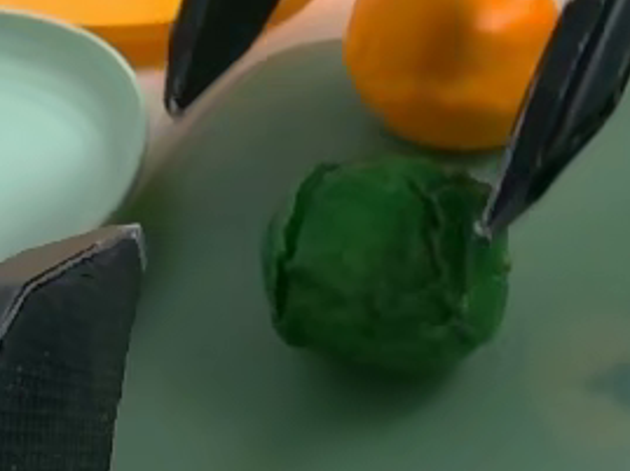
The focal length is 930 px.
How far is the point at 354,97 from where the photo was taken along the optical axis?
0.332 metres

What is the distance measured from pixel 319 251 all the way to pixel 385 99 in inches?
3.47

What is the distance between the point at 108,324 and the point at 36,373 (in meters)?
0.017

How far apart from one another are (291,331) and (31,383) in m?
0.151

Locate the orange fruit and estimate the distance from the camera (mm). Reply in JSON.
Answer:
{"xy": [448, 48], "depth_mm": 275}

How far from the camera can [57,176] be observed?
1.017ft

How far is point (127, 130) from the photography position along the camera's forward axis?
1.006ft

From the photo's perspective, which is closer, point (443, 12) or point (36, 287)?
point (36, 287)

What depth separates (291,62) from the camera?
0.353 meters

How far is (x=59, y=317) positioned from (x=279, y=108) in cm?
25.5

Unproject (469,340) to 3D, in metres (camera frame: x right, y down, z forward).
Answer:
(0.037, 0.025, 0.222)

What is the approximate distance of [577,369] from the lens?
0.238 m

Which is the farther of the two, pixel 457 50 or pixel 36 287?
pixel 457 50

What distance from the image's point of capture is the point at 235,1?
0.222 meters

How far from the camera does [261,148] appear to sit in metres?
0.314

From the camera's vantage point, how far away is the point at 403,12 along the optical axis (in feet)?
0.914

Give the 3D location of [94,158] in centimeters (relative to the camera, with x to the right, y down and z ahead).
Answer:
(-7.3, -2.6, 31.3)
